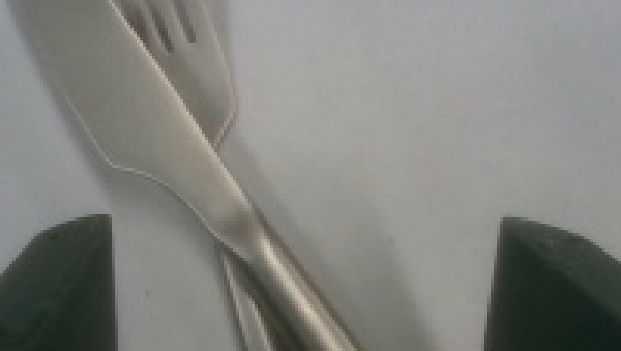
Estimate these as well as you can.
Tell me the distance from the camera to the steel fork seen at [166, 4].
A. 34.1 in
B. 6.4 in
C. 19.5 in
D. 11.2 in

B

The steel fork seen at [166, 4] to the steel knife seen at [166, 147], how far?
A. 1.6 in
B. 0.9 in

A

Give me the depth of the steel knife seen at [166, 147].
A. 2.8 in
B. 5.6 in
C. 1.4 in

B

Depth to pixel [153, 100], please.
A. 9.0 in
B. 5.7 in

B

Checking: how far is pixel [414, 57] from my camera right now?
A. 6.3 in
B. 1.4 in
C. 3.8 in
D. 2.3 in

A

